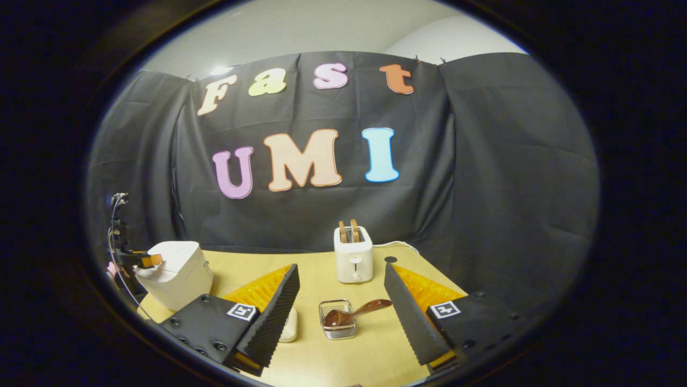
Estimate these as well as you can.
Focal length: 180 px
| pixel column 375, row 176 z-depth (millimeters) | 770 |
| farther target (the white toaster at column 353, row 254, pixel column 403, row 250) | pixel column 403, row 250 |
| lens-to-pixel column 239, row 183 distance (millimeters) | 740 |
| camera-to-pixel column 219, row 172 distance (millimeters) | 712 |
